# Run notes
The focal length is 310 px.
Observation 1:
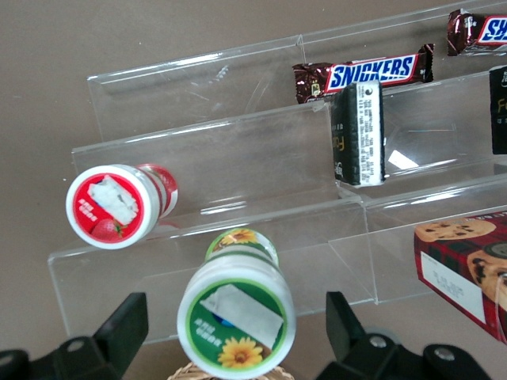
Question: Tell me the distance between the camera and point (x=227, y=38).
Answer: About 34.7 cm

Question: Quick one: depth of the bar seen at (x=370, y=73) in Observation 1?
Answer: About 30.4 cm

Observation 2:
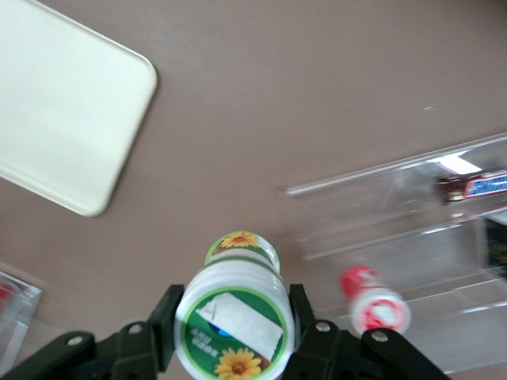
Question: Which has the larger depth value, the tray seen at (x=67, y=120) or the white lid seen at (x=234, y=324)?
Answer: The tray

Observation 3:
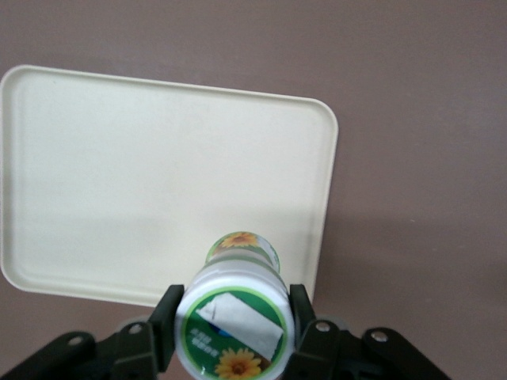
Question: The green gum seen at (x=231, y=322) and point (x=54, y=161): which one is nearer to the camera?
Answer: The green gum seen at (x=231, y=322)

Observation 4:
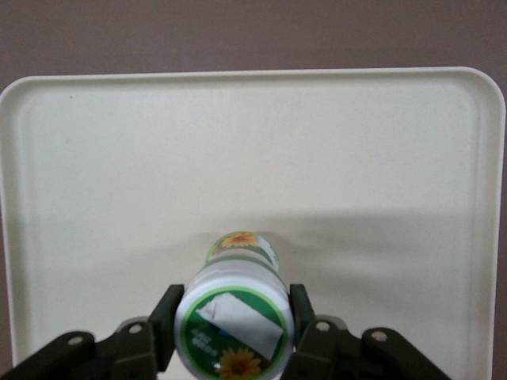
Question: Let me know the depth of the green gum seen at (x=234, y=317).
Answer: About 12.7 cm

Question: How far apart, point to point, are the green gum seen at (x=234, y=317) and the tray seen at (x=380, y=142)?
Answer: About 17.8 cm

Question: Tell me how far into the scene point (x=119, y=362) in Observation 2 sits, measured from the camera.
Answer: About 8.4 cm

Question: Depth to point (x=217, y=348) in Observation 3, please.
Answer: About 12.8 cm

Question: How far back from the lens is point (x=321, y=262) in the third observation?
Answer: About 37.4 cm

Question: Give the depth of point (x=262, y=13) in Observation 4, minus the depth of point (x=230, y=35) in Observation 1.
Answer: -11.1 cm

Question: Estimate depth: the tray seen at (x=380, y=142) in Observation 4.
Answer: About 23.8 cm

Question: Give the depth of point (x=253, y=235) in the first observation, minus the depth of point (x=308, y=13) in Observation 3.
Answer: -13.3 cm

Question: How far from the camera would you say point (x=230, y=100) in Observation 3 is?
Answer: About 34.9 cm

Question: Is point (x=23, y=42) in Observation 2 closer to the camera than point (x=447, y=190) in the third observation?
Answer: Nope

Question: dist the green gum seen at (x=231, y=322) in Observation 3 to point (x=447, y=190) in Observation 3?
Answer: About 33.5 cm

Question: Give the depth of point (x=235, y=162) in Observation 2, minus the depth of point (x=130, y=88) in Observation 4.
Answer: 23.6 cm

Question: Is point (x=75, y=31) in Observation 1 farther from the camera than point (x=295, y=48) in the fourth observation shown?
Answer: Yep

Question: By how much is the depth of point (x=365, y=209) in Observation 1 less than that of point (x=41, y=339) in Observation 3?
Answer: 17.9 cm

